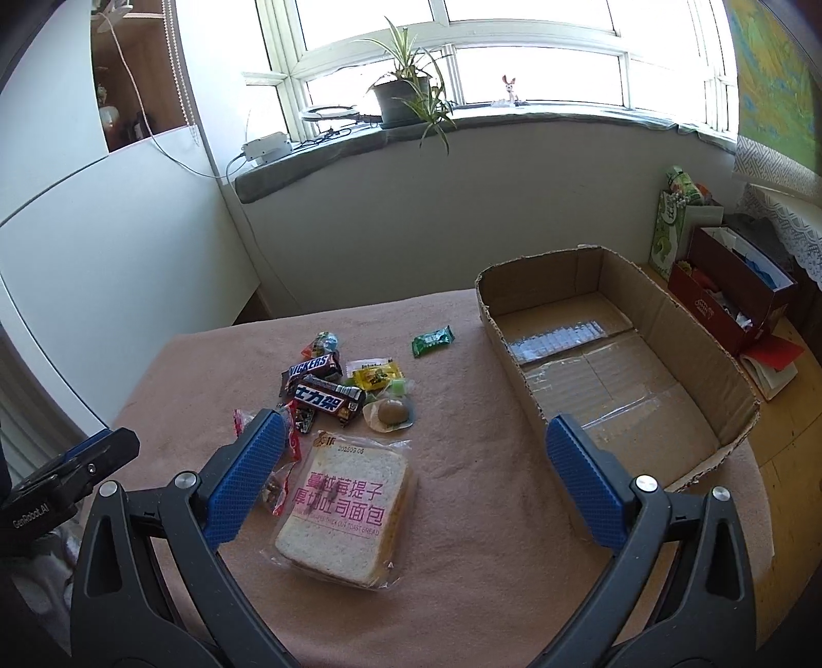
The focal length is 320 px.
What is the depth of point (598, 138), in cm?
56.6
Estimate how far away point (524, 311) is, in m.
0.336
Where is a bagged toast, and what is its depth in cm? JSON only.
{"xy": [350, 514], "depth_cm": 17.5}
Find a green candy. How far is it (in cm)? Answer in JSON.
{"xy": [433, 339], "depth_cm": 33.2}
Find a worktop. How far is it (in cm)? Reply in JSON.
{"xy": [463, 514], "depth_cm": 19.2}
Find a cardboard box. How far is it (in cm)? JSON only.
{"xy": [684, 329], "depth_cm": 20.5}
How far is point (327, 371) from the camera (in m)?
0.316
